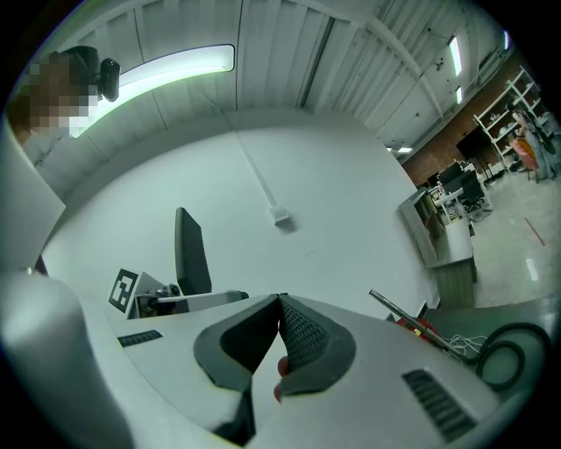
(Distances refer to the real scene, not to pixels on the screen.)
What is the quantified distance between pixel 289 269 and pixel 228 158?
0.839m

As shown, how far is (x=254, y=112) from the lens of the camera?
43.94 inches

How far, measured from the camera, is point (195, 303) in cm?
11.3

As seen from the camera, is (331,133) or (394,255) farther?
(331,133)

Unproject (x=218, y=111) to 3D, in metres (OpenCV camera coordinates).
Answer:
(-0.625, -1.136, 1.013)

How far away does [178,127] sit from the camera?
2.975 ft

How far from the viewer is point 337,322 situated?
6.1 cm

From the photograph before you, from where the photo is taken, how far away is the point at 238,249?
0.654 m

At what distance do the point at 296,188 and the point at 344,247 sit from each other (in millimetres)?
486

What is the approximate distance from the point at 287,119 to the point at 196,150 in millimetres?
933

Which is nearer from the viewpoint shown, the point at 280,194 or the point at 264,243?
the point at 264,243

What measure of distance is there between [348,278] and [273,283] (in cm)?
43.6

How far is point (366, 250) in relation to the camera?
0.778m

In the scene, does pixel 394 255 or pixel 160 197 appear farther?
pixel 394 255

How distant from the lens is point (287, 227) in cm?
73.9

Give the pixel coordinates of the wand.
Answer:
(410, 323)

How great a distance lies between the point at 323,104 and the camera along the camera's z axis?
47.31 inches

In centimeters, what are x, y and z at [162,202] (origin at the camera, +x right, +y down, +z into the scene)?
(-74.4, -14.4, 66.1)
